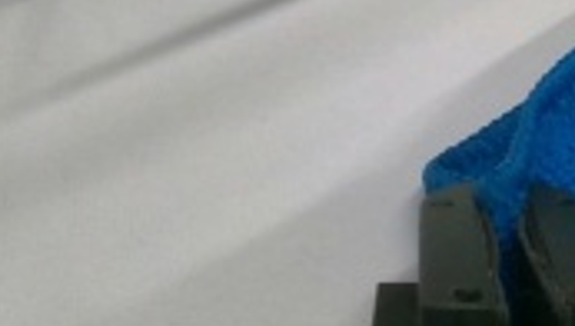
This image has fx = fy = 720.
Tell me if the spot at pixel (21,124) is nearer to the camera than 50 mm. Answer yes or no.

No

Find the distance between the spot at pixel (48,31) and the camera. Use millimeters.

Around 133 mm

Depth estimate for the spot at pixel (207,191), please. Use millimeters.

Around 119 mm

